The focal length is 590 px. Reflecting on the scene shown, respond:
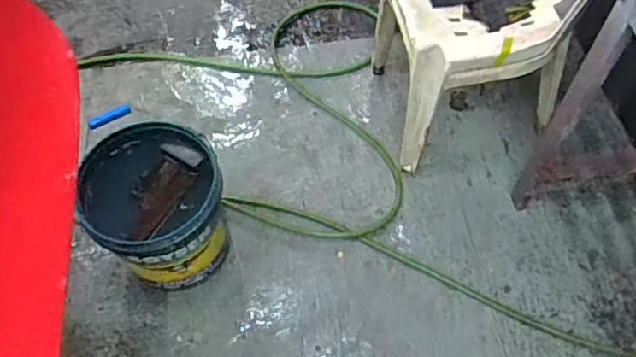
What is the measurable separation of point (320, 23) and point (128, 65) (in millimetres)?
656

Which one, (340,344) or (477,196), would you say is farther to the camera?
(477,196)

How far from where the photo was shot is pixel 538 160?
147.2cm

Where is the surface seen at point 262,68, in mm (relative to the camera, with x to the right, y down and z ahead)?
(-179, -357, 1928)

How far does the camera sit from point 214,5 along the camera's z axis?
83.21 inches

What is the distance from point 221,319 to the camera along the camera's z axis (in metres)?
1.431

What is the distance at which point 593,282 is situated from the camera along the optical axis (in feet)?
4.830

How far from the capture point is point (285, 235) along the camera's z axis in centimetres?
155.9

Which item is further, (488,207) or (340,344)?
(488,207)

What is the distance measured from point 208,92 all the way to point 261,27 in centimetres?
34.0

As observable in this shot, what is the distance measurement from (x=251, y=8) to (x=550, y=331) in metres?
1.431

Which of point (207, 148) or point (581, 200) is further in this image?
point (581, 200)

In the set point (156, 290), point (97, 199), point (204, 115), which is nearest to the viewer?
point (97, 199)

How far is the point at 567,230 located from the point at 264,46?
3.610ft

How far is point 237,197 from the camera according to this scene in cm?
161.7

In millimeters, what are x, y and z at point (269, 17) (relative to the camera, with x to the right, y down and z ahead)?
(-169, -563, 2073)

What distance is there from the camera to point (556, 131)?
140.6 cm

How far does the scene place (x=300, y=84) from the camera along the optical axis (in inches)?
73.57

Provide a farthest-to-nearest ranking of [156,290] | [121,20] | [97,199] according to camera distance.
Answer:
[121,20] > [156,290] > [97,199]

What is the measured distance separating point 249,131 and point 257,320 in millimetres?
598

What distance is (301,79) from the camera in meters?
1.880

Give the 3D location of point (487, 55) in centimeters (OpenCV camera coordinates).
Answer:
(37.8, -27.3, 131.9)

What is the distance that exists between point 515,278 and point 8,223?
1286 mm
